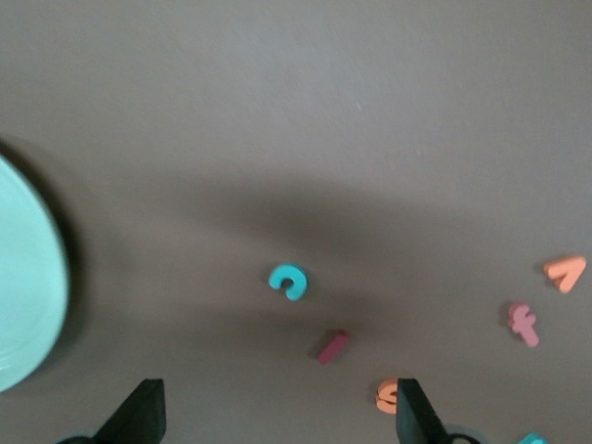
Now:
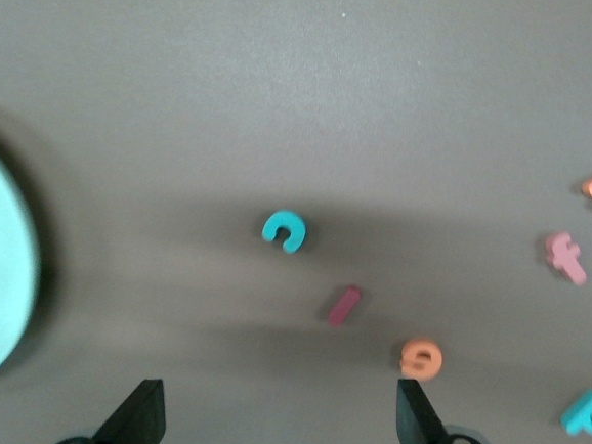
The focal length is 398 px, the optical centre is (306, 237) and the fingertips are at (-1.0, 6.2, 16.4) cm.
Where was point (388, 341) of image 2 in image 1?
[367, 379]
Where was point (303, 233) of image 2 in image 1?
[304, 286]
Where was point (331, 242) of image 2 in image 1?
[327, 293]
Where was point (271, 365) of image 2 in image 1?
[266, 391]
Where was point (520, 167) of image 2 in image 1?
[494, 246]
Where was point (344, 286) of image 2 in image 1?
[334, 330]
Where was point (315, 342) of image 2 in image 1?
[305, 375]
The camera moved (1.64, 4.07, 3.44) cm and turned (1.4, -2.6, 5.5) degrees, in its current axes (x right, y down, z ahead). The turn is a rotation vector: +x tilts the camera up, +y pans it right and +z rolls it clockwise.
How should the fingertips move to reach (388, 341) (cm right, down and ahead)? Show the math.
Same point in image 1: (367, 379)
Lens distortion: small
Without the rotation = (367, 379) rotated by (-1.4, 2.6, -5.5) degrees = (400, 384)
Parallax in y = 384 - 341 = 43 px
Pixels from centre = 384 - 237 = 147 px
Depth = (focal length * move down - pixels from centre * move ahead) / parallax = (398 * 4.07 - 147 * 3.44) / 43 = (1619.86 - 505.68) / 43 = 1114.18 / 43 = 25.9 cm
Right of the camera = (x - centre x) * depth / focal length = (388 - 306) * 25.9 / 398 = 5.3 cm
Down from the camera = (y - centre y) * depth / focal length = (341 - 237) * 25.9 / 398 = 6.8 cm
Offset = (right, down, depth) - fingertips = (5.3, 6.8, 25.9) - (-1.0, 6.2, 16.4) = (6.3, 0.6, 9.5) cm
Between the fingers? no
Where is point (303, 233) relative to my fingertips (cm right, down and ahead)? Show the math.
Same point in image 1: (304, 286)
Lens distortion: small
Without the rotation = (304, 286) rotated by (-1.4, 2.6, -5.5) degrees = (327, 295)
Parallax in y = 295 - 233 = 62 px
Pixels from centre = 295 - 237 = 58 px
Depth = (focal length * move down - pixels from centre * move ahead) / parallax = (398 * 4.07 - 58 * 3.44) / 62 = (1619.86 - 199.52) / 62 = 1420.34 / 62 = 22.9 cm
Right of the camera = (x - centre x) * depth / focal length = (303 - 306) * 22.9 / 398 = -0.2 cm
Down from the camera = (y - centre y) * depth / focal length = (233 - 237) * 22.9 / 398 = -0.2 cm
Offset = (right, down, depth) - fingertips = (-0.2, -0.2, 22.9) - (-1.0, 6.2, 16.4) = (0.8, -6.4, 6.5) cm
Between the fingers? no
